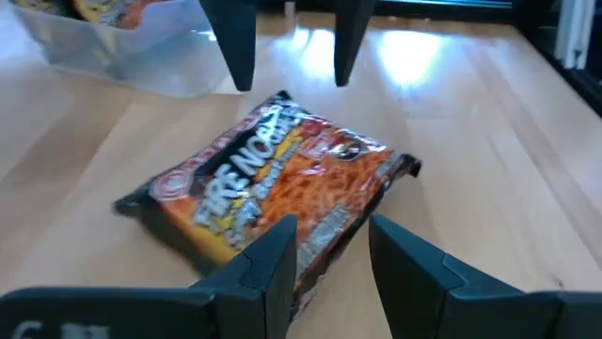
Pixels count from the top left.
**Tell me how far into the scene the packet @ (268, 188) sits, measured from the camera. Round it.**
16 cm

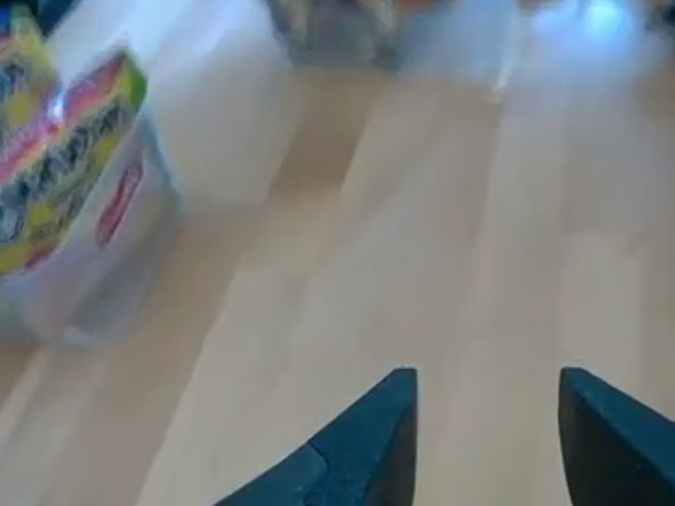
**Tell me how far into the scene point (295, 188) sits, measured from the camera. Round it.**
41 cm

